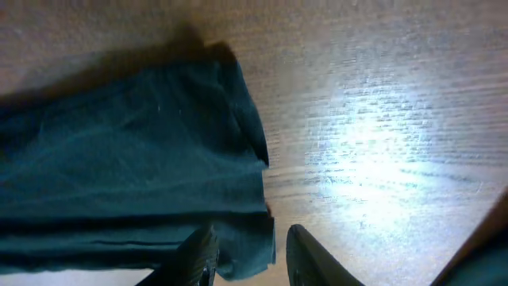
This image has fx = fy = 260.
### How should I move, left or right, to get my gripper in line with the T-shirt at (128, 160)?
Left, as far as I can tell.

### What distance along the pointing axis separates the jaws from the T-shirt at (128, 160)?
The T-shirt at (128, 160): 0.059 meters.

